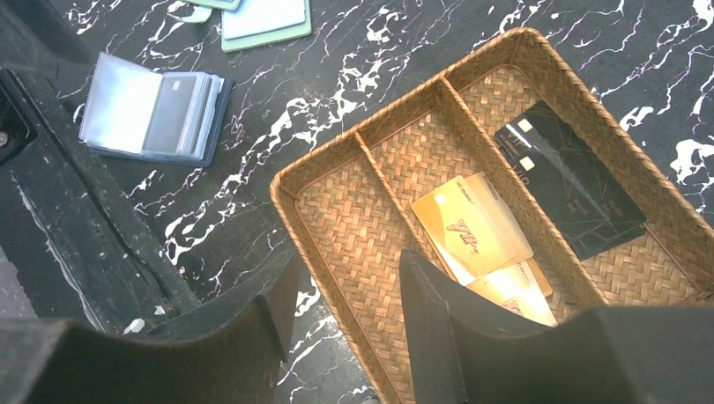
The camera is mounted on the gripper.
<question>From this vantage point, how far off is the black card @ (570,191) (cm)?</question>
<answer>32.3 cm.</answer>
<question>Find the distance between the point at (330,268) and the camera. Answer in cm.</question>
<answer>35.3 cm.</answer>
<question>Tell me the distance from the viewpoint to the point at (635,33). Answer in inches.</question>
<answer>13.8 in.</answer>
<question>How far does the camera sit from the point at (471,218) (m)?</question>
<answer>0.336 m.</answer>
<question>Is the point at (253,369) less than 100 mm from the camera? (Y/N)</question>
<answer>Y.</answer>
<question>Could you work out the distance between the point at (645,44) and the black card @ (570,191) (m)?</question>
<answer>0.158 m.</answer>
